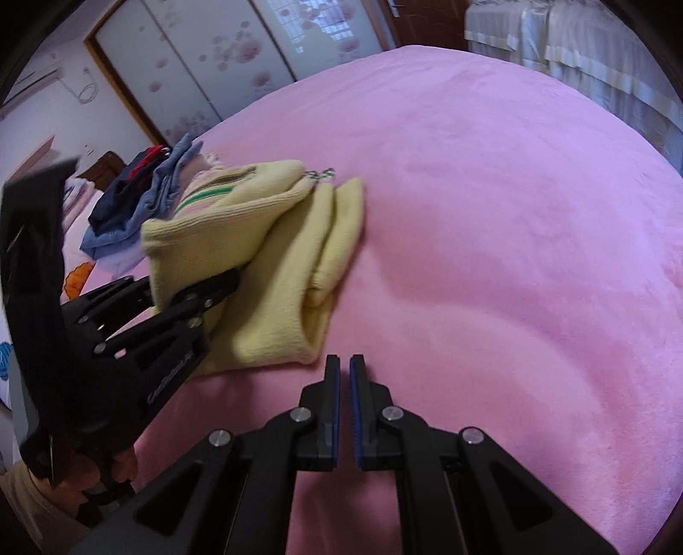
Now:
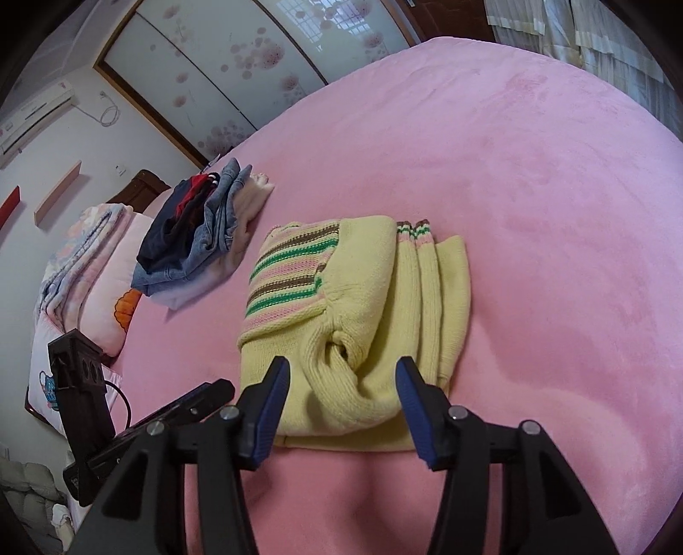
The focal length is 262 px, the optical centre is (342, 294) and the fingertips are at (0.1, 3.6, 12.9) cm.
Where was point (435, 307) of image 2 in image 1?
[319, 227]
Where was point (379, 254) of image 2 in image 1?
[275, 181]
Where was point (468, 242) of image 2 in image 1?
[369, 184]
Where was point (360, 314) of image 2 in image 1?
[240, 229]
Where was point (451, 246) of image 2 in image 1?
[350, 186]
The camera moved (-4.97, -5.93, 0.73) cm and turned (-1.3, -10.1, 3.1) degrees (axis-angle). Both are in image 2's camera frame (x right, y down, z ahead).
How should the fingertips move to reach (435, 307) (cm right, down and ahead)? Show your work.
In image 1: (319, 227)
Lens distortion: small
Corrected for the turn = (319, 227) rotated by (1.3, 10.1, -3.1) degrees = (362, 221)
Disparity in y = 221 - 307 = -86 px
Pixels from centre = 221 - 294 = -73 px
Depth = (focal length * move down - pixels from centre * move ahead) / disparity = (262 * (-5.93) - (-73) * 0.73) / (-86) = (-1553.66 - (-53.29)) / (-86) = -1500.37 / (-86) = 17.4 cm
Right of the camera: about 6.4 cm
Down from the camera: about 0.9 cm
Offset = (right, down, depth) - fingertips = (6.4, 0.9, 17.4) - (0.1, 3.6, 12.9) = (6.3, -2.7, 4.5) cm
If I closed now, would that point be between the fingertips? no
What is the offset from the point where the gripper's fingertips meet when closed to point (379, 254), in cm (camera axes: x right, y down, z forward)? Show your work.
In image 1: (275, 181)
Lens distortion: too large to triangulate
Depth: about 18.0 cm
Right of the camera = (x - centre x) * depth / focal length = (379 - 342) * 18.0 / 262 = 2.5 cm
Down from the camera = (y - centre y) * depth / focal length = (254 - 294) * 18.0 / 262 = -2.7 cm
Offset = (right, down, depth) - fingertips = (2.5, -2.7, 18.0) - (0.1, 3.6, 12.9) = (2.4, -6.3, 5.1) cm
If I closed now, would that point be between the fingertips? no
